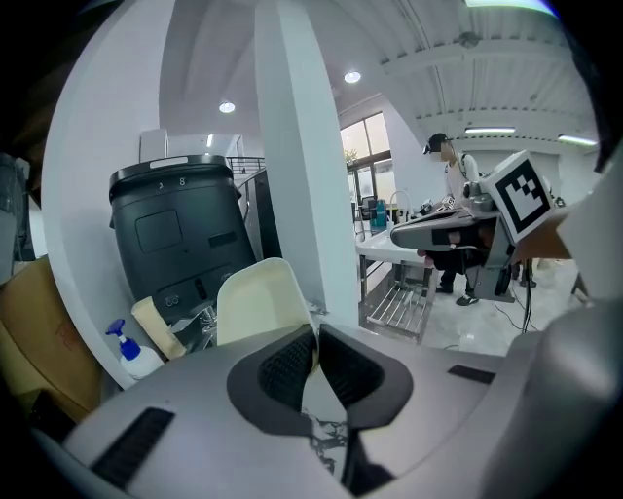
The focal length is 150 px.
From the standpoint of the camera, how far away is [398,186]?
4.337 m

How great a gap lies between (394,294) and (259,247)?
49.18 inches

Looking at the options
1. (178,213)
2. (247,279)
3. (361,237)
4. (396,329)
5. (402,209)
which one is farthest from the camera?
(402,209)

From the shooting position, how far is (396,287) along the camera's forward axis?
1333 millimetres

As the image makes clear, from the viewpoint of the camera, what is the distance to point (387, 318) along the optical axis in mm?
996

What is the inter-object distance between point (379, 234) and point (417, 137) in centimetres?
380.3

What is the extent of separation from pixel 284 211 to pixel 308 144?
0.779 feet

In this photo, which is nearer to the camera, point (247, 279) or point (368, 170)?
point (247, 279)

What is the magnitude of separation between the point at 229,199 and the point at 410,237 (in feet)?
2.165

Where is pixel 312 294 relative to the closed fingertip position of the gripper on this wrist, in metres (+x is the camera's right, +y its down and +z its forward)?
(-0.008, 0.112, 0.429)

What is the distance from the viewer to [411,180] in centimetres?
395.9

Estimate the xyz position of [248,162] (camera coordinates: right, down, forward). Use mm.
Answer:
(-2240, -3092, 4437)

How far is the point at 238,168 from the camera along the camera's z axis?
13.732 feet

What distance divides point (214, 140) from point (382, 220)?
6008 millimetres

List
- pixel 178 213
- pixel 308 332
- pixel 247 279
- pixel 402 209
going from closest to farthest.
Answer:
pixel 308 332 < pixel 247 279 < pixel 178 213 < pixel 402 209

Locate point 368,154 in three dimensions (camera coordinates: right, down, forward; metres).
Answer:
(1.990, -3.472, 4.558)

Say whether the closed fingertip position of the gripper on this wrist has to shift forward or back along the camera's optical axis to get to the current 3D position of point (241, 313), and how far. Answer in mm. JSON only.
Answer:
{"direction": "forward", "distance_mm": 22}

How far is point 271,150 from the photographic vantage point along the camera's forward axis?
48.0 cm

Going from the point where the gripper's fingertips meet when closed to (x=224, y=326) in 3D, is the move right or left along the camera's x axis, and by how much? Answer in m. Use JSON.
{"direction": "left", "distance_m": 0.100}

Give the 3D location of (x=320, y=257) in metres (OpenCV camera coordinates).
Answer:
(0.024, 0.021, 0.452)

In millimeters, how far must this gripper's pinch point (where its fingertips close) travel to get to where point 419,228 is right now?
151

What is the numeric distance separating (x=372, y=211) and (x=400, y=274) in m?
2.925

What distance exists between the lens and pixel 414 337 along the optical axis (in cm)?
72.6

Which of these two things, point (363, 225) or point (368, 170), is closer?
point (363, 225)

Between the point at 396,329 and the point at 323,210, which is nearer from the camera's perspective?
the point at 323,210

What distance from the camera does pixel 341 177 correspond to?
1.591 feet

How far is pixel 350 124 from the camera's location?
4412 mm
